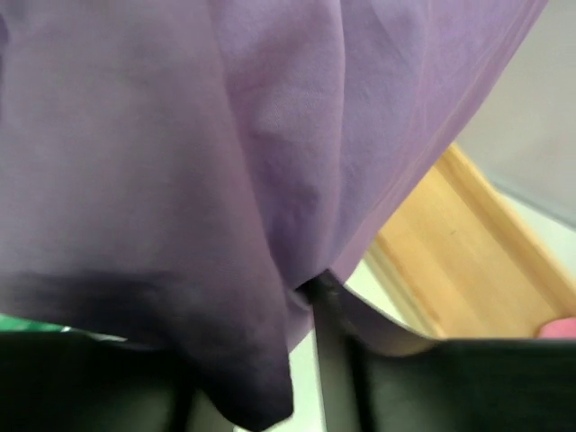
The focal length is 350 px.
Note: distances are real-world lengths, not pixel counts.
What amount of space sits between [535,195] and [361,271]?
0.380 m

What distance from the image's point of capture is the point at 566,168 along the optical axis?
22.33 inches

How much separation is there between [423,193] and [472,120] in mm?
146

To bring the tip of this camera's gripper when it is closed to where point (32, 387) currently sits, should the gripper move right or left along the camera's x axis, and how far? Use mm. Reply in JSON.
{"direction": "left", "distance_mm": 18}

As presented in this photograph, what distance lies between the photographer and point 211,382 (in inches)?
2.77

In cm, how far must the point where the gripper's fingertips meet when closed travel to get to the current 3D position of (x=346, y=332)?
7.5

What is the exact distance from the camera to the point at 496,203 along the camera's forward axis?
0.541 meters

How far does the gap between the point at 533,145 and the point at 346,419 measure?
2.123 feet

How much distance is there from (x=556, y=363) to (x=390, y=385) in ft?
0.072

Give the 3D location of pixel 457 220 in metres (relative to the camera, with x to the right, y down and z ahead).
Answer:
(0.274, 0.002, 0.566)

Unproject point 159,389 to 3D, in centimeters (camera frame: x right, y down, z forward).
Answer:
(-1.8, 2.4, 5.0)

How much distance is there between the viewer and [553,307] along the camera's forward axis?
518 millimetres

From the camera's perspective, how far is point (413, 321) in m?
0.460

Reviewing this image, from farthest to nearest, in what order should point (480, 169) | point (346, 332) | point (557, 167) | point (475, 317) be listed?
1. point (480, 169)
2. point (557, 167)
3. point (475, 317)
4. point (346, 332)

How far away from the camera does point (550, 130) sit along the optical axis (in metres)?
0.533

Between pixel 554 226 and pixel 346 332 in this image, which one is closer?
pixel 346 332

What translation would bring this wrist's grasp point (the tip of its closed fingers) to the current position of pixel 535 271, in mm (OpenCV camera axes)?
(375, 59, 375)

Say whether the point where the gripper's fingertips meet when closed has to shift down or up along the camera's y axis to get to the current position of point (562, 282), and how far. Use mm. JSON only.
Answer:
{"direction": "down", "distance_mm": 70}

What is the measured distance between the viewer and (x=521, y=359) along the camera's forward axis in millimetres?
32

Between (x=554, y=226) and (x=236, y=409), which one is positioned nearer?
(x=236, y=409)

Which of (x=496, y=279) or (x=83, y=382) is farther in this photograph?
(x=496, y=279)

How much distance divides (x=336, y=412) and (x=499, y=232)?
1.889ft

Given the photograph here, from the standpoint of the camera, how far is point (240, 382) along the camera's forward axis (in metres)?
0.081

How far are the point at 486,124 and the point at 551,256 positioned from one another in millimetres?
227

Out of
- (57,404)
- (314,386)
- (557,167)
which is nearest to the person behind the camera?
(57,404)

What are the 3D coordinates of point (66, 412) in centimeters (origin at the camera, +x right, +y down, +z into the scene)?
(-1.9, 1.7, 3.0)

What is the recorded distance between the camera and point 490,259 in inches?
21.33
